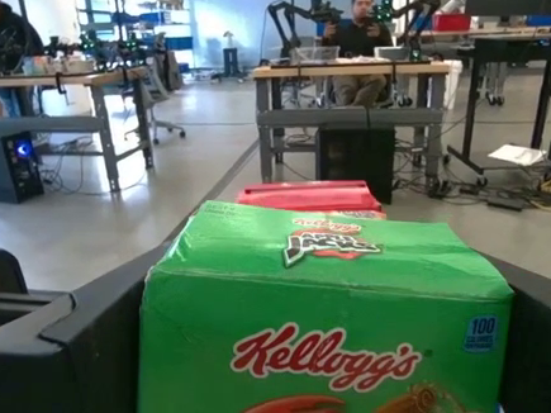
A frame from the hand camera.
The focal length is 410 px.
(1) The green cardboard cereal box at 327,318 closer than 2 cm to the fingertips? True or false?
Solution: False
